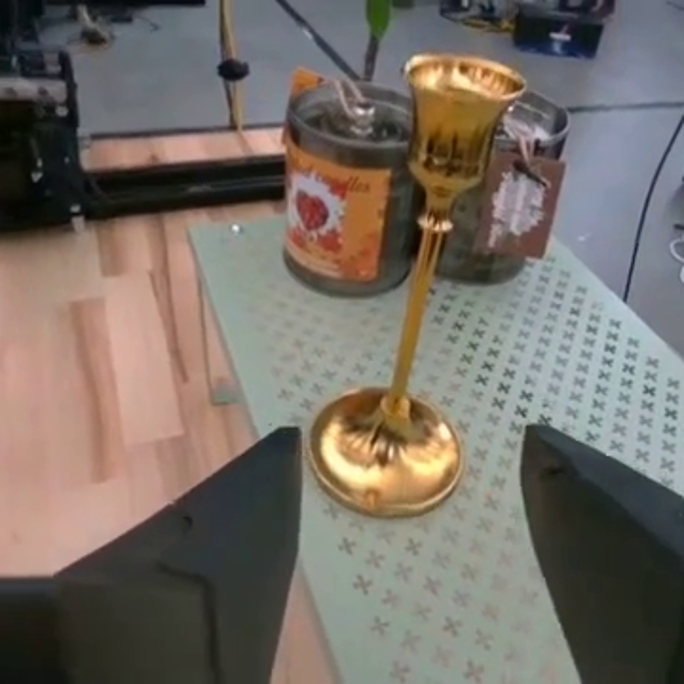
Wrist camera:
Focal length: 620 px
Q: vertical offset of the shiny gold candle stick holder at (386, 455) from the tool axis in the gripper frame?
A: 7.4cm down
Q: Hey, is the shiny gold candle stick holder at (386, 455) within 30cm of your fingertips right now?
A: yes
